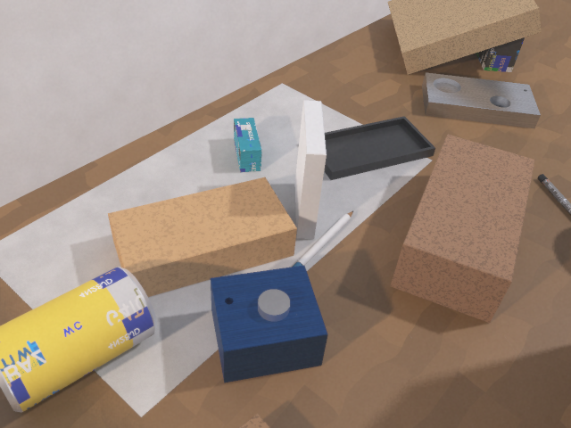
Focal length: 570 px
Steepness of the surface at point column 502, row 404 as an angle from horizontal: 0 deg
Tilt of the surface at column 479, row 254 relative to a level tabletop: 0 deg
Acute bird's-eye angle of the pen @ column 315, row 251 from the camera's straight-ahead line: 33 deg
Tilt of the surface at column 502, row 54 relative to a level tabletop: 90 deg
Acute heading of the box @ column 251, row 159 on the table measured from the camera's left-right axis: 79 deg
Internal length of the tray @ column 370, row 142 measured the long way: 0.137 m
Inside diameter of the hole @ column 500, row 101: 0.029 m
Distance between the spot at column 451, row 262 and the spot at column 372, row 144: 0.254 m
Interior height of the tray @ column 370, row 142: 0.009 m
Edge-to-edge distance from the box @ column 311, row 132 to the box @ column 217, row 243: 0.012 m
